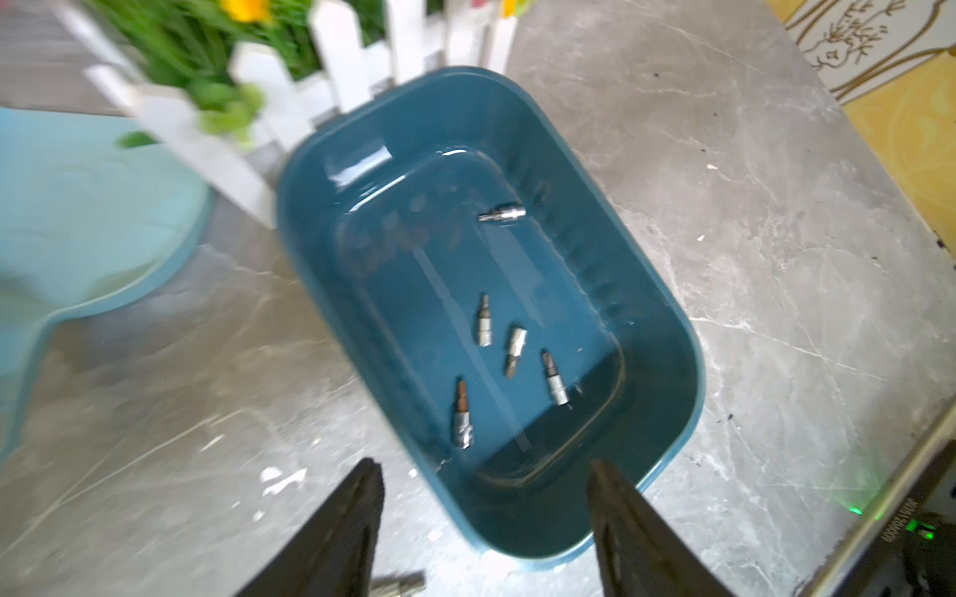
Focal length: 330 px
If the camera were level and pointing due north, would the light blue dustpan located at (104, 212) be toward the east or west? -> west
Is it untrue that the light blue dustpan located at (104, 212) is not right of the white planter located at (466, 36)? -> no
